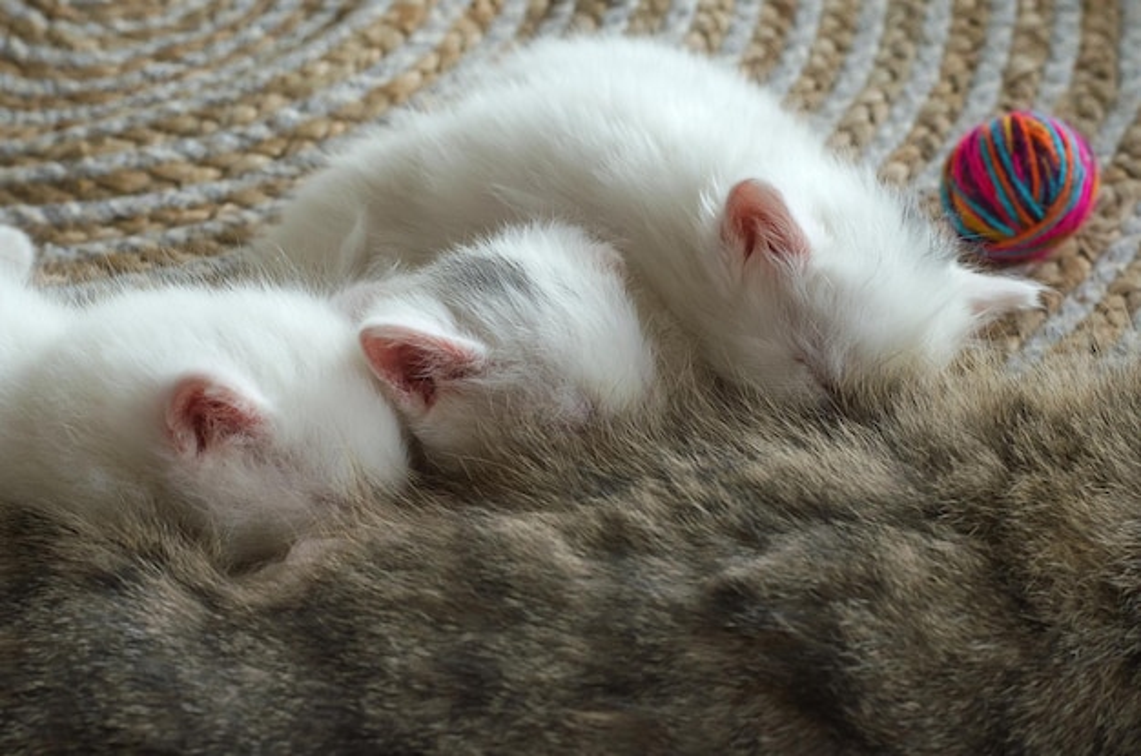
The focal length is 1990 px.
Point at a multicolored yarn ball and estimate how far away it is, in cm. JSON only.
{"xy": [1019, 186], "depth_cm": 50.3}
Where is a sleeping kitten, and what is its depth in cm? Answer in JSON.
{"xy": [666, 208], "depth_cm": 48.4}
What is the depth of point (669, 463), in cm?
38.7
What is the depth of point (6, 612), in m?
0.371
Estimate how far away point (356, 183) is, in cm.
51.5
